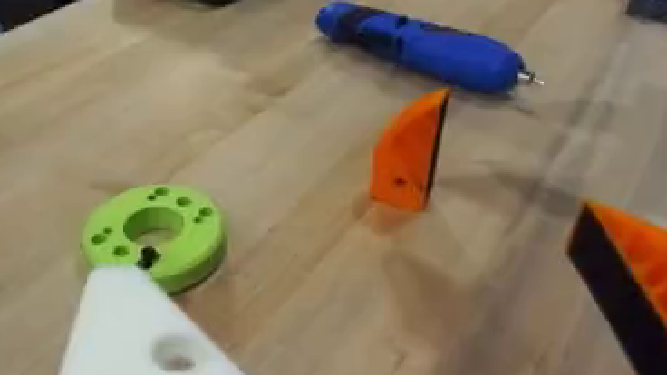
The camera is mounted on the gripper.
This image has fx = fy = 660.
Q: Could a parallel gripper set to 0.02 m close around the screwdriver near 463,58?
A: No.
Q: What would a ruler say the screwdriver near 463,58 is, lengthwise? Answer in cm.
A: 21.2 cm.
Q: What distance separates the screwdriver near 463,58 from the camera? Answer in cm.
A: 56.2 cm.
